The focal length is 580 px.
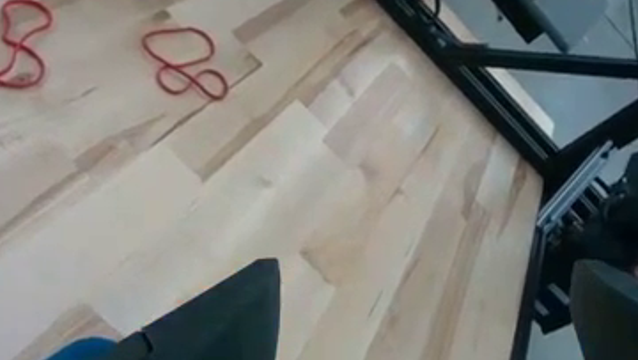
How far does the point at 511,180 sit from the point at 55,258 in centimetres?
56.1

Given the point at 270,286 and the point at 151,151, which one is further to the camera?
the point at 151,151

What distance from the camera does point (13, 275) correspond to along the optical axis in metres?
0.324

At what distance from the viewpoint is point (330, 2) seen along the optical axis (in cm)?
68.5

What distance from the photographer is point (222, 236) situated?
417 millimetres

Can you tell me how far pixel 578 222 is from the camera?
0.805m

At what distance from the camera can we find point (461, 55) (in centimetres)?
76.0

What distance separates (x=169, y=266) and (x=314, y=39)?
33.1 cm

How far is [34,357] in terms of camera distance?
30.9 centimetres

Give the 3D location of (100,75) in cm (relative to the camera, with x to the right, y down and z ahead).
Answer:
(-15.6, -7.5, 42.9)

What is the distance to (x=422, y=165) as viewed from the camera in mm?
623

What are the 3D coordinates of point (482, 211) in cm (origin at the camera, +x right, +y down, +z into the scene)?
(18.9, 3.7, 64.6)

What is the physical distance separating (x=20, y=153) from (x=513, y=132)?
0.614 m

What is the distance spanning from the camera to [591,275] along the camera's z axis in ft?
0.311

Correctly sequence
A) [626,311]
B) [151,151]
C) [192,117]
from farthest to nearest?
1. [192,117]
2. [151,151]
3. [626,311]

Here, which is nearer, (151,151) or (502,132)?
(151,151)

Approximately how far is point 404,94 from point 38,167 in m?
0.425

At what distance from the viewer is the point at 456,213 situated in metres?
0.611

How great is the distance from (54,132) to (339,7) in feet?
1.317

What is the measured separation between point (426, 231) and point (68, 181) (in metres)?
0.327

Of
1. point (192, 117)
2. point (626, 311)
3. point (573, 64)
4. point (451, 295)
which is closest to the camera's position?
point (626, 311)

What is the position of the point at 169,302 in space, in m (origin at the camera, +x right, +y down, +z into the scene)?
(-0.092, 0.076, 0.367)

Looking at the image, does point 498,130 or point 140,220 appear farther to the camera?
point 498,130
